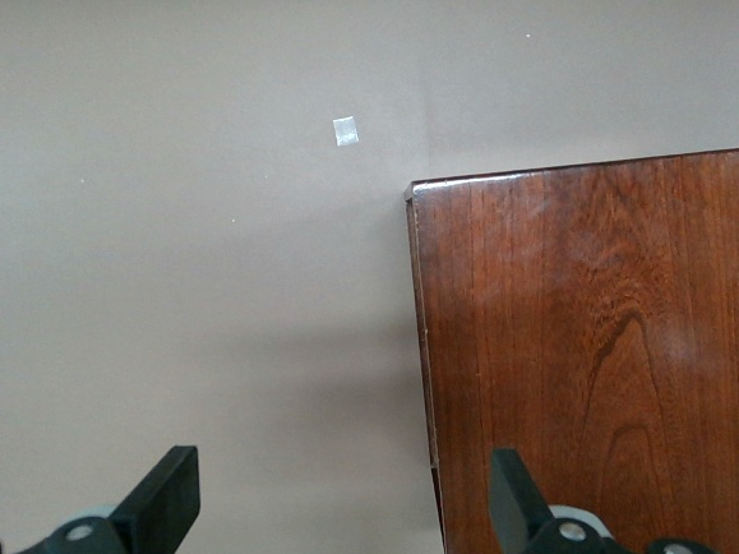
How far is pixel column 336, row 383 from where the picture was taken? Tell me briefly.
Its depth is about 0.600 m.
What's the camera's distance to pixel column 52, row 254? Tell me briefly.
Approximately 0.591 m.
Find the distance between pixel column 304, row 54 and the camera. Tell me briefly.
Somewhere near 0.552 m.
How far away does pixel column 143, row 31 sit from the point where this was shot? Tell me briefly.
0.554 m or so.
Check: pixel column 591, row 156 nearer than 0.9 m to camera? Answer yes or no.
Yes.
